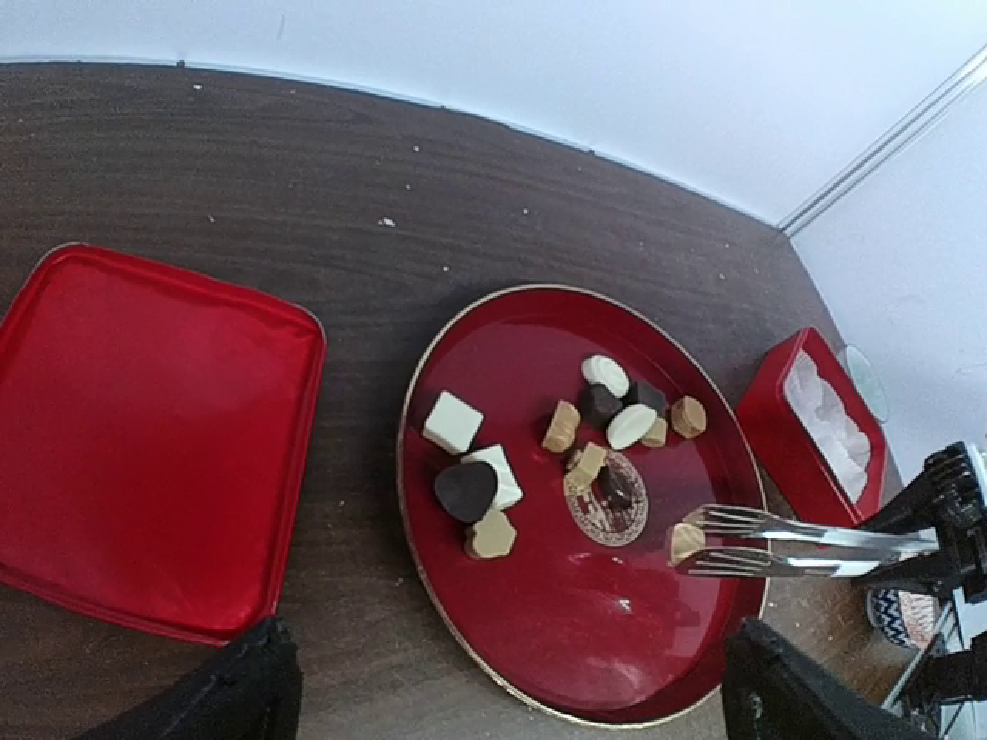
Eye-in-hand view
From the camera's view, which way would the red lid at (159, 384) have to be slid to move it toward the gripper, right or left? right
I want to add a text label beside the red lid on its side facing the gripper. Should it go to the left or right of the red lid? right
